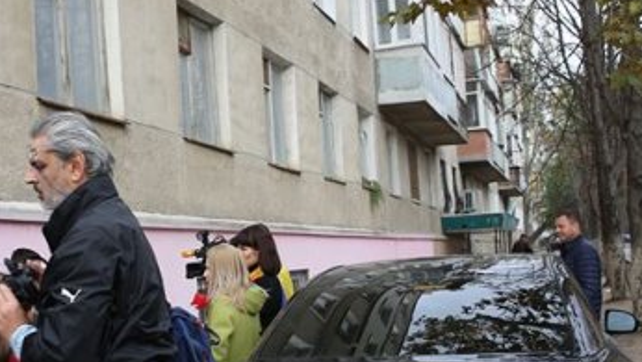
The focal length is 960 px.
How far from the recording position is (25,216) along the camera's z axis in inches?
261

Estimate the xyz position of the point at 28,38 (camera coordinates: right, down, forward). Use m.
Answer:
(-2.23, -1.10, 7.18)

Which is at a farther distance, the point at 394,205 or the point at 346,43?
the point at 394,205

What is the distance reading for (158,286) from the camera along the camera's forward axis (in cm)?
264

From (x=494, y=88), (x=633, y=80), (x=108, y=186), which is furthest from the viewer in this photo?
(x=494, y=88)

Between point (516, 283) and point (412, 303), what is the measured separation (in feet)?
1.62

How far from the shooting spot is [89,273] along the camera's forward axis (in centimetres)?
243

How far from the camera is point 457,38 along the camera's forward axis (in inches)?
1226

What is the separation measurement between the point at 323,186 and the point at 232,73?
13.0ft

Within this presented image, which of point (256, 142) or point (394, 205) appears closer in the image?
point (256, 142)

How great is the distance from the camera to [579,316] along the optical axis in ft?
13.5

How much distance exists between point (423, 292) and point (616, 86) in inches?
201

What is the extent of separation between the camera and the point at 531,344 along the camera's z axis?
12.6ft

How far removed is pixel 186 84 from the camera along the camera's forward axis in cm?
1091

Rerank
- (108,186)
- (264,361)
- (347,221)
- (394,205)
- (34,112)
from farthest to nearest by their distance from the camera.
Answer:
1. (394,205)
2. (347,221)
3. (34,112)
4. (264,361)
5. (108,186)

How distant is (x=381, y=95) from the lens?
1982 centimetres

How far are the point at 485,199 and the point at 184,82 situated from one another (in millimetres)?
37238

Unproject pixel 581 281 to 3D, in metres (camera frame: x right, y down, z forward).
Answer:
(2.15, 0.85, 8.40)

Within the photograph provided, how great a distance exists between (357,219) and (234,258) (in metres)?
12.4

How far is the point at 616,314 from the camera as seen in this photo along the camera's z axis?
5.54m

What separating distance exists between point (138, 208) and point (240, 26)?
13.7 ft

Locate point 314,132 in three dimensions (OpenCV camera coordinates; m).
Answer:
(-0.12, -0.75, 15.27)

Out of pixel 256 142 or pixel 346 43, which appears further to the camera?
pixel 346 43
